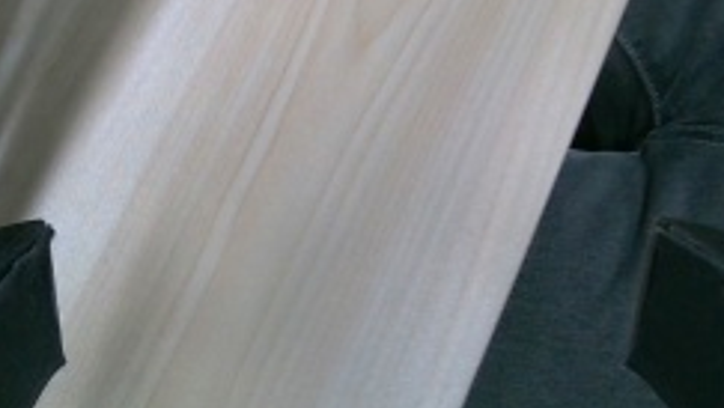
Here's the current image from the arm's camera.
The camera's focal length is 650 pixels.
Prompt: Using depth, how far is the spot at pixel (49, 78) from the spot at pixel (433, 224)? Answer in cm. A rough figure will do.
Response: Around 11 cm, point to point.

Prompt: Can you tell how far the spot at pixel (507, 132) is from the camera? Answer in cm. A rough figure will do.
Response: It's 19 cm away.

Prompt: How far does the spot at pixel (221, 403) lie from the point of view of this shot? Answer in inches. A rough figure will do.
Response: 6 in, roughly.

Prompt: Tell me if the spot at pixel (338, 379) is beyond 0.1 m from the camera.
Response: Yes

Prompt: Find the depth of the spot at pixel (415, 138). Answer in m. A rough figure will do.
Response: Looks like 0.18 m.

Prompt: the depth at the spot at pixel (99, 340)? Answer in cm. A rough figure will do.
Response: It's roughly 15 cm from the lens.

